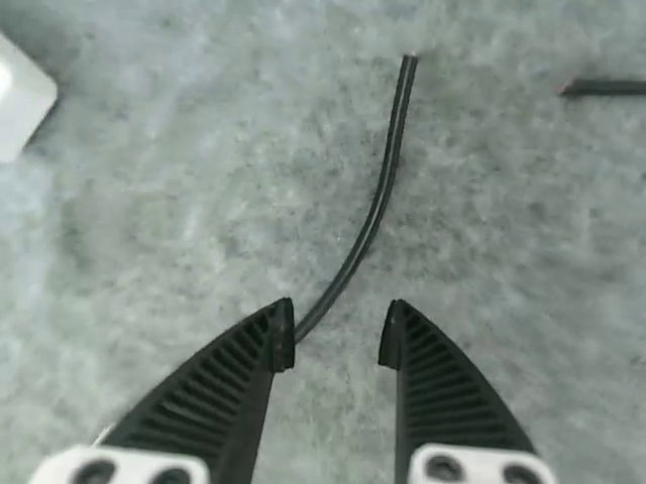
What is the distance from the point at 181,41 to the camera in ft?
0.449

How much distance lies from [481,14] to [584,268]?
83 mm

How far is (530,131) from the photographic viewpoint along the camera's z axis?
13.7 cm

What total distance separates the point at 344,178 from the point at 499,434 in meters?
0.084

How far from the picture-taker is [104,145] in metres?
0.143

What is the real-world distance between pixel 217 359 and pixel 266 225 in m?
0.054

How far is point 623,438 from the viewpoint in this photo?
0.498 feet

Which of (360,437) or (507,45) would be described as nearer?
(507,45)

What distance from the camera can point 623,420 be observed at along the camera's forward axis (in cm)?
15.1

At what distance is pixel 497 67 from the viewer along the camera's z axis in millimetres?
134

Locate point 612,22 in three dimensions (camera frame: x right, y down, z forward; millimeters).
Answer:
(80, -64, 131)

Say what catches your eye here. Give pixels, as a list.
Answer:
- black twin cable (379, 193)

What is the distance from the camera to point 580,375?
0.488 feet

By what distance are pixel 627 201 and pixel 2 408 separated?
219 mm

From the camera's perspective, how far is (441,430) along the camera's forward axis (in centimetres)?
8.4

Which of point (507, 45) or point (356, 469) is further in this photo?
point (356, 469)

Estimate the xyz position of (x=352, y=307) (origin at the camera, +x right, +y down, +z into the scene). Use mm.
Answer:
(6, 21, 148)
